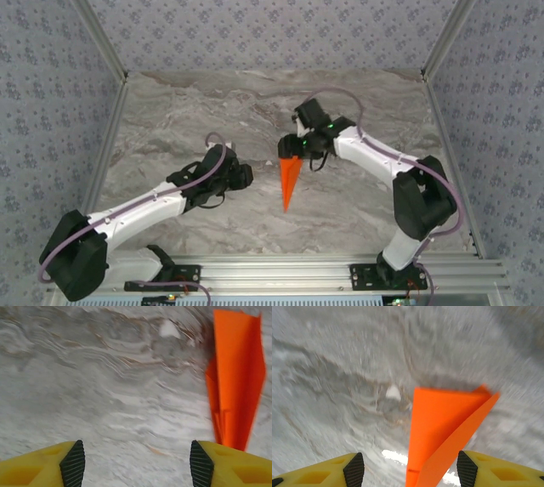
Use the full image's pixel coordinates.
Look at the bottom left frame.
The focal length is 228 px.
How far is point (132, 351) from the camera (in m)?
0.203
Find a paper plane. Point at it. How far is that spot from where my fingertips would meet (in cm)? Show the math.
Where the fingertips would meet: pixel (137, 453), depth ~ 9.3 cm
Paper plane: pixel (235, 373), depth ~ 22.4 cm
Ahead = object depth - fingertip depth = 22.4 - 9.3 = 13.1 cm
Right of the fingertips ~ 9.9 cm
Down from the fingertips ~ -2.9 cm
Total distance = sqrt(ahead**2 + right**2 + down**2) = sqrt(13.1**2 + 9.9**2 + (-2.9)**2) = 16.7 cm
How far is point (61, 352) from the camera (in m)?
0.180
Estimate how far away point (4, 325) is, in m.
0.168
